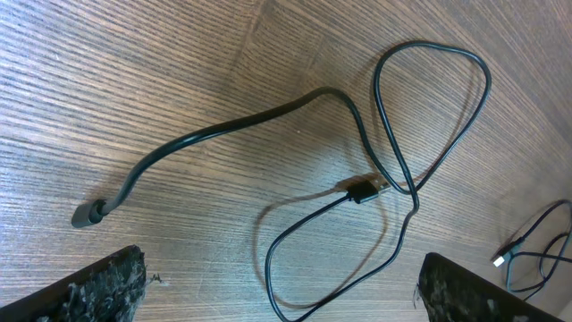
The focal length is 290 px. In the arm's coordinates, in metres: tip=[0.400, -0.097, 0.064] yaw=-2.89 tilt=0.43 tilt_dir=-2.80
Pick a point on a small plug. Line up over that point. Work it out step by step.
Small plug: at (88, 216)
Spot straight below the gripper: (225, 170)
Offset right in the picture ~ -0.067 m
Offset up in the picture ~ -0.009 m
Picture right, in the arm's axes = (cos(yaw), sin(yaw)) = (cos(-2.89), sin(-2.89)) = (-0.969, -0.249)
Picture up, in the arm's axes = (-sin(yaw), cos(yaw)) = (0.249, -0.969)
Move = offset right * picture right + offset up * picture up = -0.067 * (-0.969, -0.249) + (-0.009) * (0.249, -0.969) = (0.063, 0.025) m
Target = tip + move = (0.400, -0.097) + (0.063, 0.025) = (0.463, -0.072) m
Distance to move = sqrt(0.063**2 + 0.025**2) = 0.068 m
Lined up before moving (within 0.02 m)? 0.068 >= 0.02, so no
